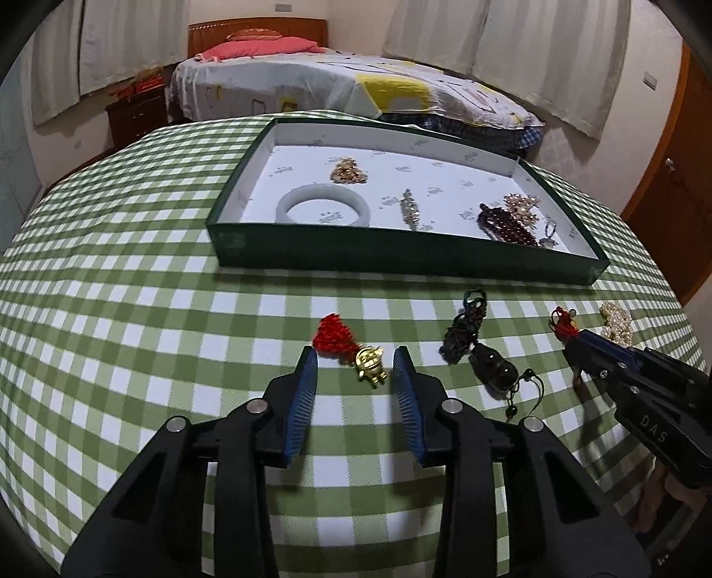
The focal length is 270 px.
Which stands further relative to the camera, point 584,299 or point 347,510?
point 584,299

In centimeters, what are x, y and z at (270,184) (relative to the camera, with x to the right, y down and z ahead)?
(-7.6, -9.2, 22.4)

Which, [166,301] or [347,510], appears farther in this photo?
[166,301]

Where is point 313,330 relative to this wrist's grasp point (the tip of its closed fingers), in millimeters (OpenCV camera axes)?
(-22, -12, 10)

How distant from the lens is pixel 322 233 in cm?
14.2

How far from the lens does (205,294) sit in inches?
5.72

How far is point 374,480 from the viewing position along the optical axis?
3.76 inches

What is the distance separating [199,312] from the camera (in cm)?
13.7

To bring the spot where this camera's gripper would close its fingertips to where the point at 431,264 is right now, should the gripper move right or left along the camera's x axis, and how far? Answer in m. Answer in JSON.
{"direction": "right", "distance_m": 0.048}

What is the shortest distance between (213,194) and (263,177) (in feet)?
0.164

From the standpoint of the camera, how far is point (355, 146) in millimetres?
297

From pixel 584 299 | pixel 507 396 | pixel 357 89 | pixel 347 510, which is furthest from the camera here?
pixel 357 89

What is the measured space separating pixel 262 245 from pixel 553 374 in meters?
0.197

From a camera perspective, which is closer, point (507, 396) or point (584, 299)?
point (507, 396)

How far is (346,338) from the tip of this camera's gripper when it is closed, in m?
0.011

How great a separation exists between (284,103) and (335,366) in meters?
0.706

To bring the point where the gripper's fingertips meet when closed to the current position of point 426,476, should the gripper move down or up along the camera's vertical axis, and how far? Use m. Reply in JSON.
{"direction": "down", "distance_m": 0.050}

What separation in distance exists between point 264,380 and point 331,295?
61 mm

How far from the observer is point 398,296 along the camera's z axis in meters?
0.163

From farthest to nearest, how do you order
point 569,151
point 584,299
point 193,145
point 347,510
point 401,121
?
point 569,151 > point 401,121 > point 193,145 > point 584,299 > point 347,510

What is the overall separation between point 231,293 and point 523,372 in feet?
0.587

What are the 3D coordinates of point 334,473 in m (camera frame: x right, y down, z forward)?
(-0.009, 0.079, 0.096)

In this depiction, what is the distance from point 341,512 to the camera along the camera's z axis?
85 mm

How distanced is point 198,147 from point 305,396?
349 mm

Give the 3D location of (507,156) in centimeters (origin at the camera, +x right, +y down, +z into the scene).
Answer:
(21.0, -18.1, 30.7)

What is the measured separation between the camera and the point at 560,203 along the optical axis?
0.242 meters

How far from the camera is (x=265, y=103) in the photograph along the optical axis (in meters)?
0.636
